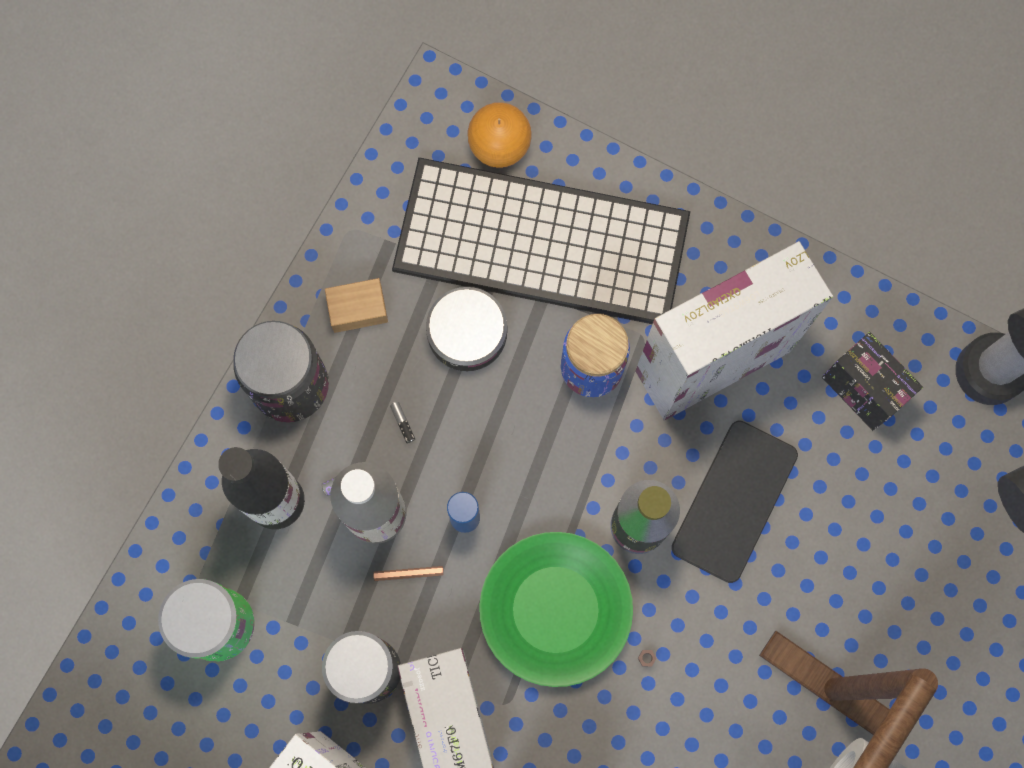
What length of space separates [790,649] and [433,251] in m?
0.556

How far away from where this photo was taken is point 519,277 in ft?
5.096

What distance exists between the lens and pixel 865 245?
2.567 m

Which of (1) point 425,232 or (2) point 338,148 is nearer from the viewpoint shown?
(1) point 425,232

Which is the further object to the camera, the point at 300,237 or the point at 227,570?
the point at 300,237

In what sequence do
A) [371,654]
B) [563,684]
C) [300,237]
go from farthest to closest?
1. [300,237]
2. [563,684]
3. [371,654]

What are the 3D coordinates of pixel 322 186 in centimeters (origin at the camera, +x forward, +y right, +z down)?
(258.9, -33.6, -35.0)

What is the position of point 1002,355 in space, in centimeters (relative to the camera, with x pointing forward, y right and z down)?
(144.6, 48.6, -2.8)

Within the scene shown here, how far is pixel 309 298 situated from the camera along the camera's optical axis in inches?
61.64

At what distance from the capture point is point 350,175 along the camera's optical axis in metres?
1.596

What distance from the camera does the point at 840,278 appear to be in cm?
157.1

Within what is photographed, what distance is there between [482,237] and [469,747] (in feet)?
1.745

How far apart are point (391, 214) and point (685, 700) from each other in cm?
60.0

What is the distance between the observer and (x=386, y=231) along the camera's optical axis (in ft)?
5.191

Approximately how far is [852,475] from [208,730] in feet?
2.328

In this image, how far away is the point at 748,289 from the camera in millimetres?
1345

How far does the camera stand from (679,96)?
262.8 centimetres
